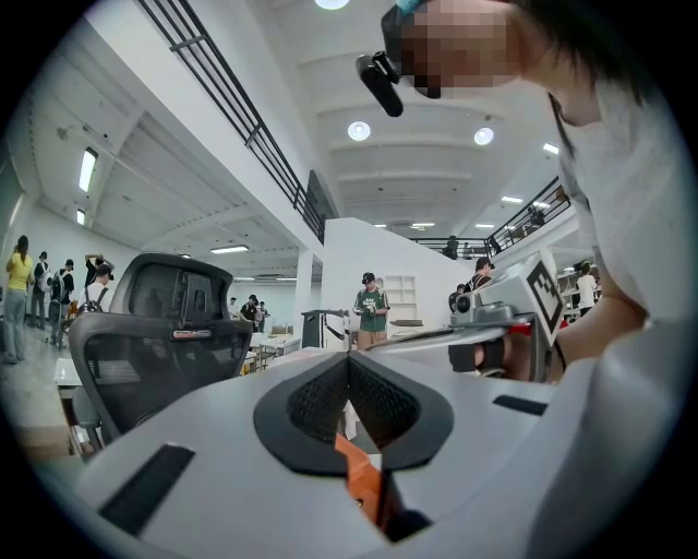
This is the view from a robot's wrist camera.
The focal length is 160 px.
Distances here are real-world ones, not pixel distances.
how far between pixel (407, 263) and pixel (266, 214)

3.07 m

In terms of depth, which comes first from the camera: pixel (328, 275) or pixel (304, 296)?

pixel (304, 296)

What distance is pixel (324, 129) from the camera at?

3.34 m

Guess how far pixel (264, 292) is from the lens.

4.78 m

